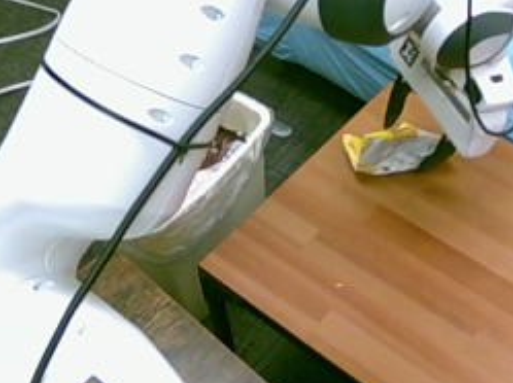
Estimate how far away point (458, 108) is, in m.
1.020
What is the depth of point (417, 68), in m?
1.069
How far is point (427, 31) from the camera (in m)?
0.869
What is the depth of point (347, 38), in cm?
50.2
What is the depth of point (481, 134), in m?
0.987
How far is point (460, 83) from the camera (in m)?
0.981
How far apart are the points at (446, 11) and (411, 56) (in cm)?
22.1
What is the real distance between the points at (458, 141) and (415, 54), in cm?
13.1
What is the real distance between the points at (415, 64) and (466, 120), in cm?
11.2
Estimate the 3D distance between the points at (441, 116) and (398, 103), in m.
0.097
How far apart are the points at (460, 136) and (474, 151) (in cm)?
2.8
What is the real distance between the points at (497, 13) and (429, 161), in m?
0.283
